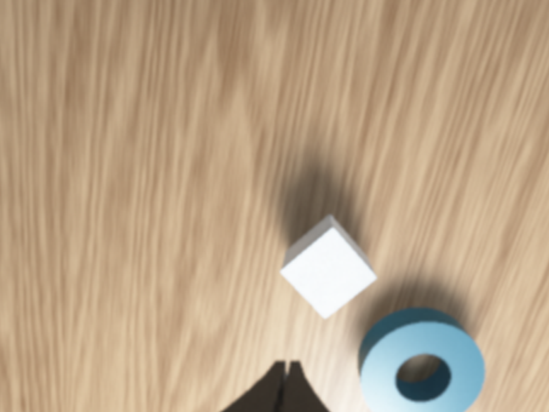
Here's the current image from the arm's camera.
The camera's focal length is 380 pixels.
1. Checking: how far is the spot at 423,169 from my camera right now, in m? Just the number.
0.191
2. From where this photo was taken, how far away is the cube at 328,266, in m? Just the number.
0.172
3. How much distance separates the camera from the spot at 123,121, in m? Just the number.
0.203
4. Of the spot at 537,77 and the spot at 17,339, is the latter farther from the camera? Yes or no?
Yes
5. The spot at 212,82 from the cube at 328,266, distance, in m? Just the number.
0.104
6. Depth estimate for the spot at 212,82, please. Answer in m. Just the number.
0.195
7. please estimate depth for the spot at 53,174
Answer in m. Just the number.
0.211
